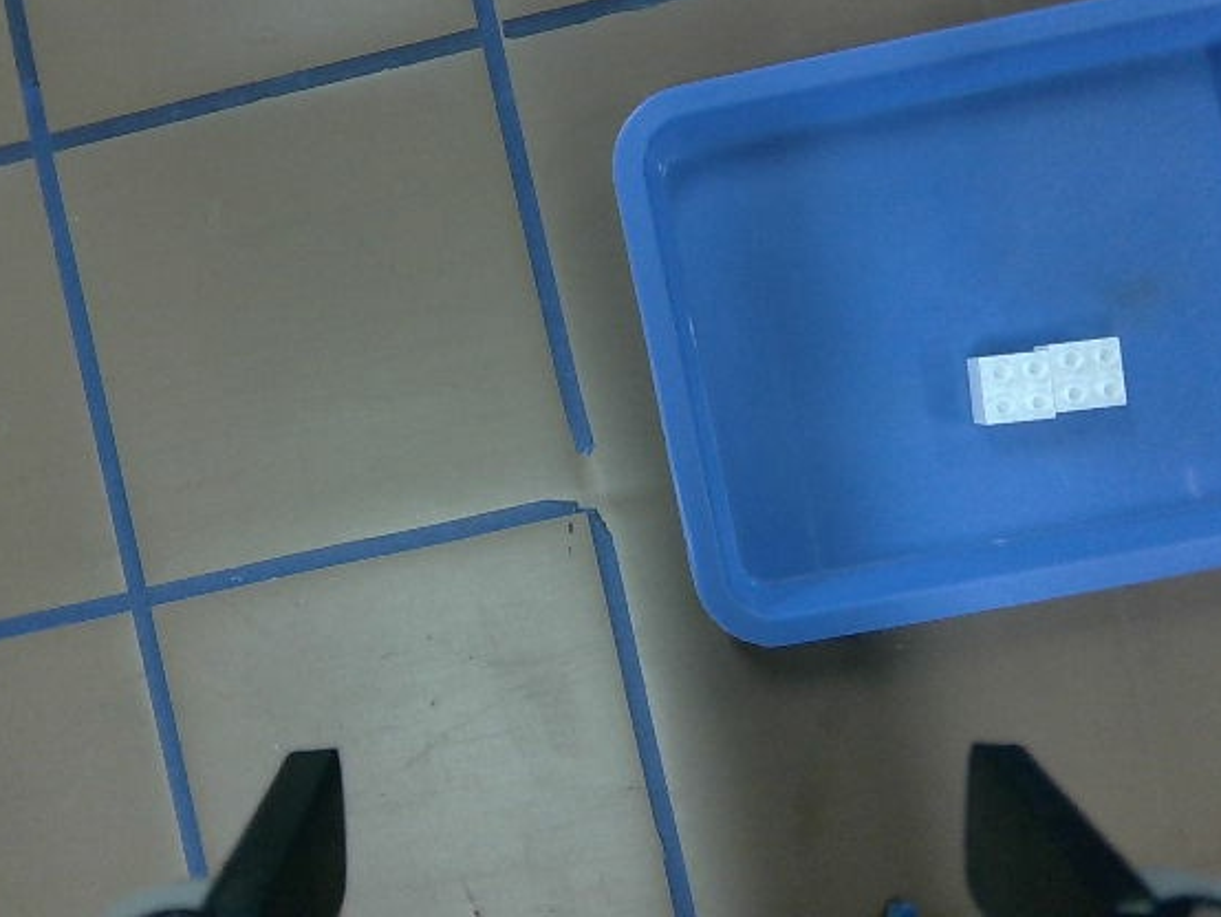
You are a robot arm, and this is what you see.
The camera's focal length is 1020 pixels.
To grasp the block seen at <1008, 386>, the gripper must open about 3.6 cm.
